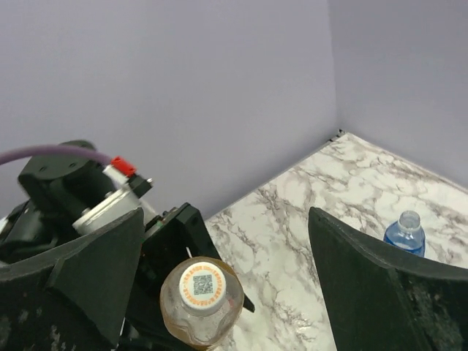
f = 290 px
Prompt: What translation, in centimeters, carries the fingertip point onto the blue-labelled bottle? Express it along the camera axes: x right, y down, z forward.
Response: (27.7, 7.2, 30.6)

